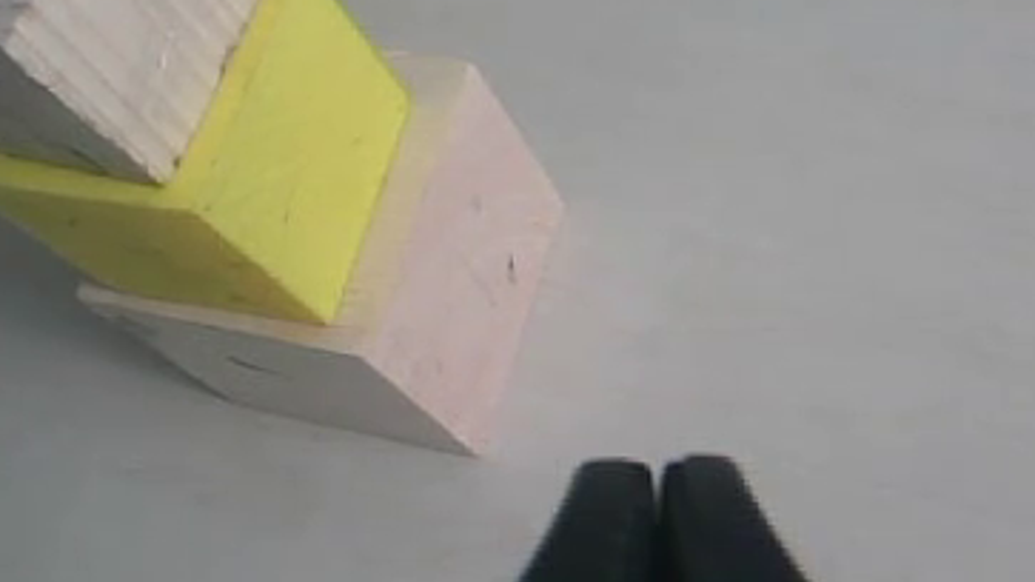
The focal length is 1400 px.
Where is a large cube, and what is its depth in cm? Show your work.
Location: (260, 215)
Endpoints: (90, 273), (393, 75)
Span in the image = √((393 - 90)² + (273 - 75)²) = 362 px
Real span ≈ 8.2 cm
Depth = focal length × real span / span in the image = 1400 × 8.2 / 362 = 31.7 cm
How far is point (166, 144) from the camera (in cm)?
26.9
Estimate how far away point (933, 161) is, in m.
0.395
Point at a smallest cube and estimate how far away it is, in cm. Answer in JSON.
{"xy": [412, 358], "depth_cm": 33.9}
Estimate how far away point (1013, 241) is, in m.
0.379
